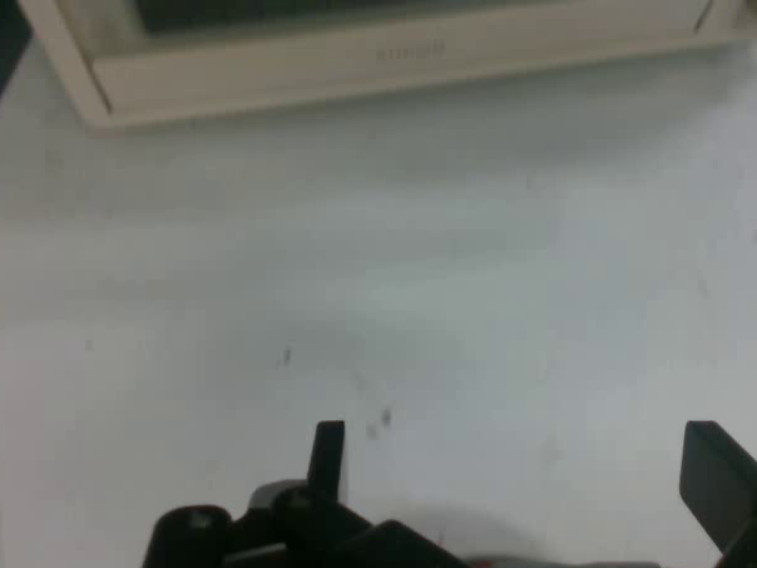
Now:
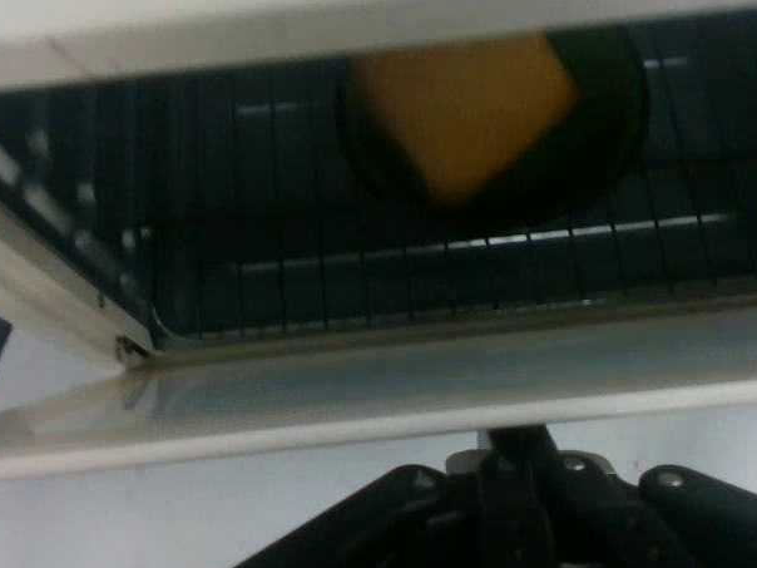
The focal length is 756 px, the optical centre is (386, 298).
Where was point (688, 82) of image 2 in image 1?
out of view
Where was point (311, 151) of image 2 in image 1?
out of view
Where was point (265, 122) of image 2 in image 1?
out of view
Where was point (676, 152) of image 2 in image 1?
out of view
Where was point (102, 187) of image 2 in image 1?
out of view
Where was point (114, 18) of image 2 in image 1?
out of view
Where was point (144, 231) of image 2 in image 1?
out of view
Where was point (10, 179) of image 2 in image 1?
out of view
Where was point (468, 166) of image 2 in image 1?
out of view
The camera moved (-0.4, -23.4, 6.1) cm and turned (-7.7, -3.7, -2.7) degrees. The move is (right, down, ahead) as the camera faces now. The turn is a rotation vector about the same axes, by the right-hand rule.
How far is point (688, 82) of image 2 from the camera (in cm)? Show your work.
Same point in image 1: out of view, so can't triangulate
Depth by eye: about 46.9 cm
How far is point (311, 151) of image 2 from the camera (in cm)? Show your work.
Same point in image 1: out of view, so can't triangulate
Depth by eye: about 47.2 cm
